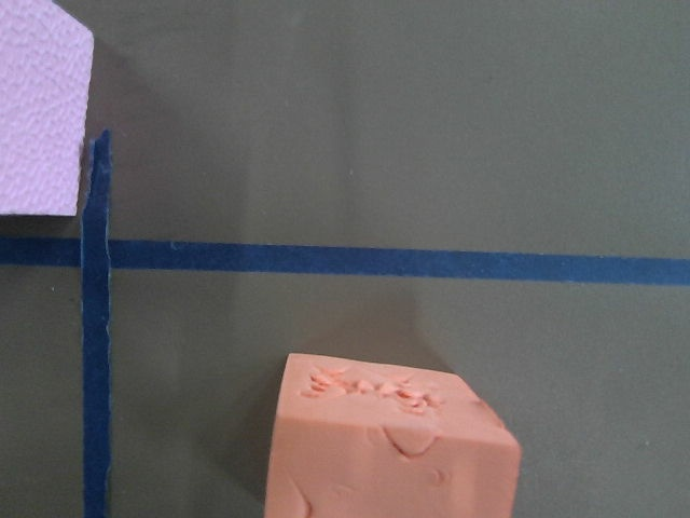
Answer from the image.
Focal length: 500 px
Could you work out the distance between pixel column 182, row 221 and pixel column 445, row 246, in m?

~0.092 m

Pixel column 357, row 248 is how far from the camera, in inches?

Maybe 7.0 in.

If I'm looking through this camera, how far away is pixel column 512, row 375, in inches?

It's 7.3 in away.

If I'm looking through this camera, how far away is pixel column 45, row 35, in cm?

About 13.6 cm from the camera.

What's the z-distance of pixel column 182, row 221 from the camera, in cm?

17.2 cm or so.

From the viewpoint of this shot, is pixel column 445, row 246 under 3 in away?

No

